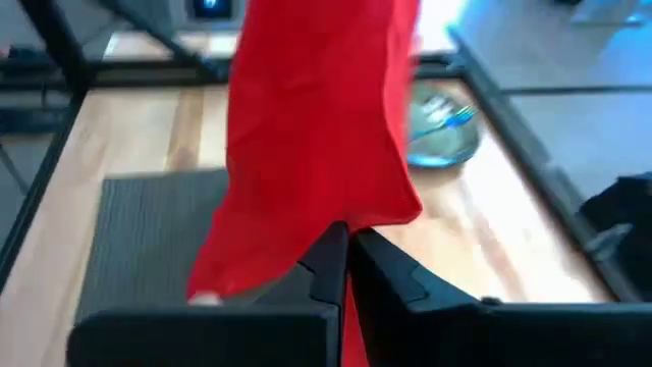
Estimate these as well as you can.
Camera-to-blue utensil near column 448, row 116 range?
Answer:
About 0.62 meters
How far is the spot at pixel column 194, row 188 from where the picture was taken?
Answer:
About 0.49 meters
How much distance separates the camera from the spot at pixel column 546, row 93?
Answer:
About 2.20 meters
Is it the case that the spot at pixel column 201, row 202 is closer to the camera than the spot at pixel column 538, row 21?
Answer:
Yes
depth of the spot at pixel column 429, row 218
Answer:
About 0.49 meters
Next, the distance between the spot at pixel column 429, row 218 and the blue utensil near column 448, row 116.
Answer:
About 0.23 meters
From the camera, how far is the spot at pixel column 565, row 33?
Answer:
About 2.75 meters
Find the depth of the spot at pixel column 549, row 25.
Answer:
About 2.81 meters
